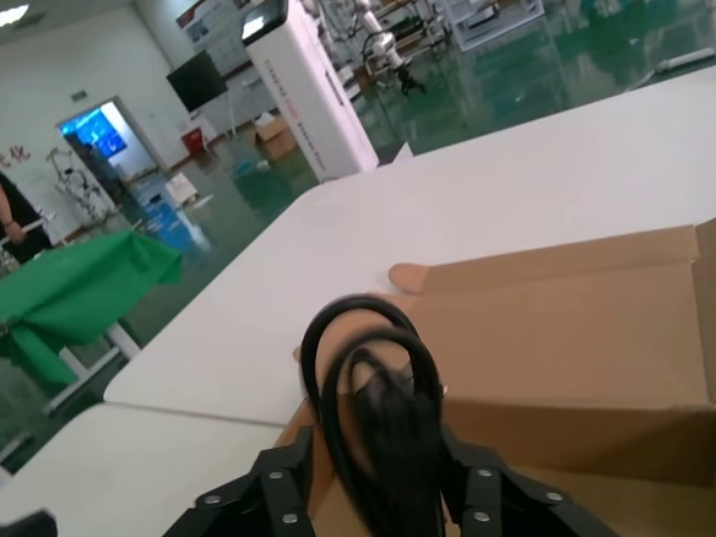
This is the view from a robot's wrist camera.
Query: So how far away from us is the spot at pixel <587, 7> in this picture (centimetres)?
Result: 440.6
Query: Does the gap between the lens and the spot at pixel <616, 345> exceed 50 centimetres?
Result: No.
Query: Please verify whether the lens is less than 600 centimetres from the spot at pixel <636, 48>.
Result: Yes.
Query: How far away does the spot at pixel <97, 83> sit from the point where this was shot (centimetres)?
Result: 658.9
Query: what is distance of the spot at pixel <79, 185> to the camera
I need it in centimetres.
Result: 674.8
